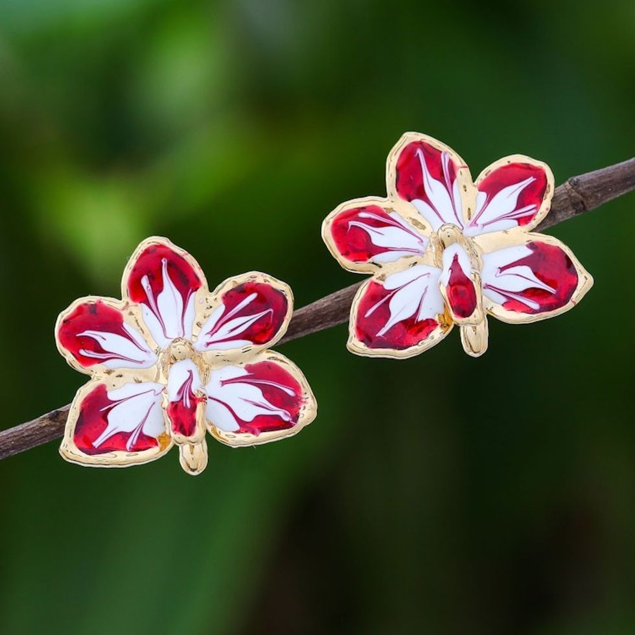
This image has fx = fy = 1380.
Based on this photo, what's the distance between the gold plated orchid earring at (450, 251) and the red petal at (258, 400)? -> 2.4 centimetres.
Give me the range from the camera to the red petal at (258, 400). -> 13.7 centimetres.
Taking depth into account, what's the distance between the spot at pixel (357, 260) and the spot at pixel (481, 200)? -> 1.5 centimetres.
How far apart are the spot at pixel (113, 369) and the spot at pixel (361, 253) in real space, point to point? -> 2.7 centimetres.
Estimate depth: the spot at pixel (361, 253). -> 13.8 centimetres.
